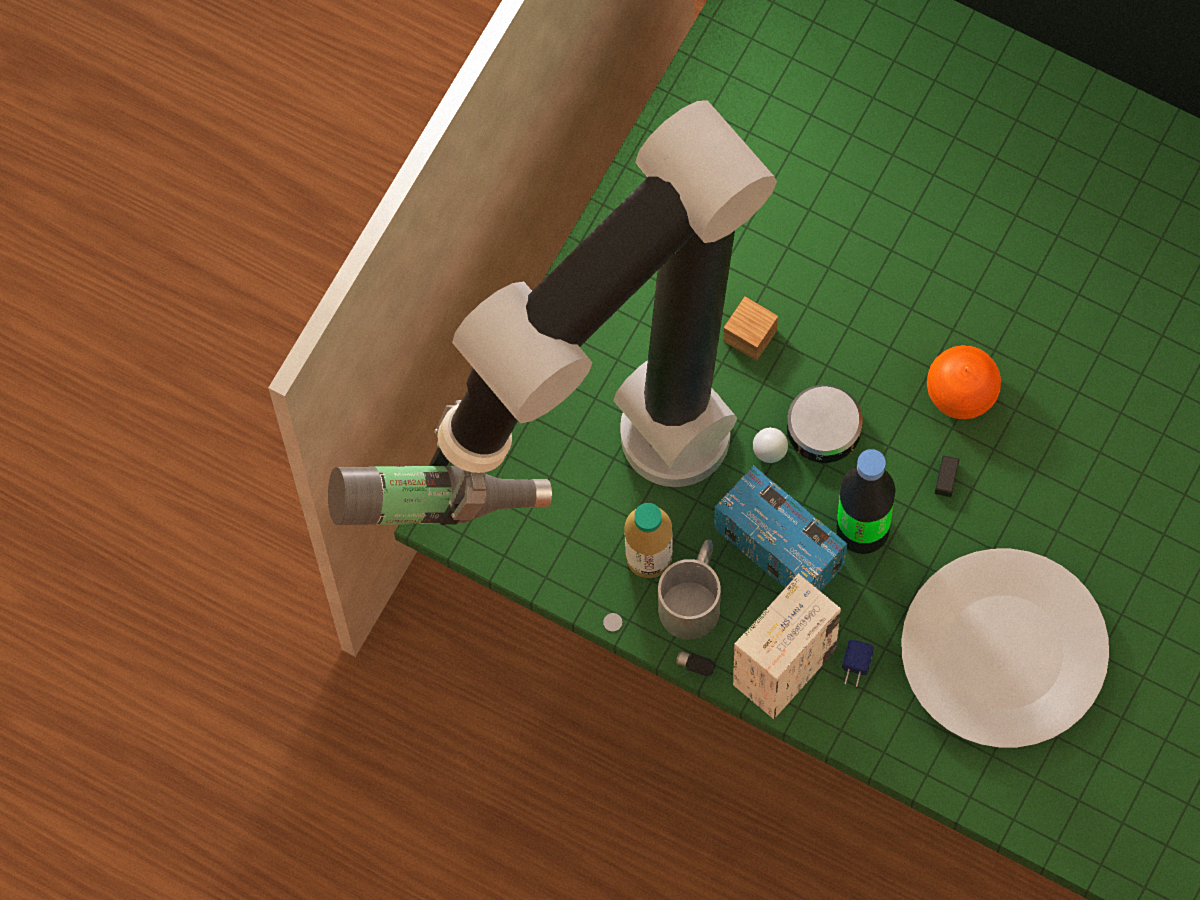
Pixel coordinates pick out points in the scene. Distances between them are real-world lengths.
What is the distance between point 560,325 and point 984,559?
798 mm

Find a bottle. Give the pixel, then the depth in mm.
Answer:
(866,504), 4549 mm

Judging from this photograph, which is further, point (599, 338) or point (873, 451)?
point (599, 338)

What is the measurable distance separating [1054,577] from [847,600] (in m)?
0.232

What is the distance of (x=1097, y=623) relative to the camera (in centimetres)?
464.1

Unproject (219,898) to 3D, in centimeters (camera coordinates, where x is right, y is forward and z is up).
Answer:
(-47.7, 523.3, -56.2)

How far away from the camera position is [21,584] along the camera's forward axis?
17.626ft

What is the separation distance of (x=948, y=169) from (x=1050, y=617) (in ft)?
1.815

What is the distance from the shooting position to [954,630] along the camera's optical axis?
4.659m

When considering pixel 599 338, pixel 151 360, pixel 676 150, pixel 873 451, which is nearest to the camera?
pixel 676 150

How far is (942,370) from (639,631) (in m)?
0.449

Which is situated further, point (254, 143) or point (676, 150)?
point (254, 143)

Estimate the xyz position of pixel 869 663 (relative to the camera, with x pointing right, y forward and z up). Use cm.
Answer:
(29.9, 463.6, -23.7)

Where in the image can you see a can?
(824, 423)

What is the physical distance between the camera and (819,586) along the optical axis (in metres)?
4.656

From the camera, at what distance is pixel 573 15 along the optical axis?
478.8 centimetres

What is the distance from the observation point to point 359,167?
5552mm

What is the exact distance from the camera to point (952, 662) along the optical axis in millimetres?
4647

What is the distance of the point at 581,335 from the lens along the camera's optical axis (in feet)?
13.398
